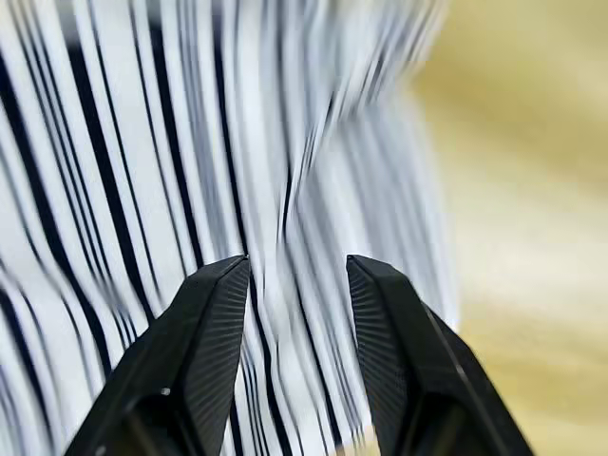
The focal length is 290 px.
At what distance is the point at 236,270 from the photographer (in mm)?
84

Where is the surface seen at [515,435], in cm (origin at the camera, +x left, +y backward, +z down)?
(-3.8, -5.1, 3.4)

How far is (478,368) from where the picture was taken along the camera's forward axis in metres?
0.056

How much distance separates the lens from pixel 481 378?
0.183 ft

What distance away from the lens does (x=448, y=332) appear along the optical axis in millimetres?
59

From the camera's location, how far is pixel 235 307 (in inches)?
3.30

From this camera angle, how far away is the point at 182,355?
0.185 ft

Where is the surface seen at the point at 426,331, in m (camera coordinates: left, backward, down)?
(-0.025, -0.060, 0.018)

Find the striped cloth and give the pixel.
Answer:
[115,142]

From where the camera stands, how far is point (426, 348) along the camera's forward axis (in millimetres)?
58

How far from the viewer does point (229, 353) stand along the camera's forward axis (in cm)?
7.7
